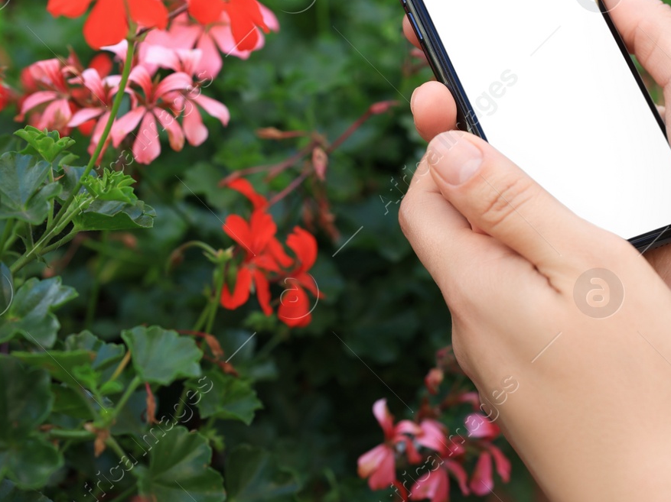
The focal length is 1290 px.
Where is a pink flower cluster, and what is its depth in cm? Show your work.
Pixel: (149, 78)
Edges: (39, 127), (274, 20)
Size in pixels = √((274 − 39)² + (127 − 20)²) = 258 px
Actual size ≈ 8.0 cm
Depth = focal length × actual size / size in pixels = 1290 × 8.0 / 258 = 40.0 cm
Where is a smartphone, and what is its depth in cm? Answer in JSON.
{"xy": [531, 46], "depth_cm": 46.3}
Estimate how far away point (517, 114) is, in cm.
44.8
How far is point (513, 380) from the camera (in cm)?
37.1
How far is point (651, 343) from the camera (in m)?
0.363
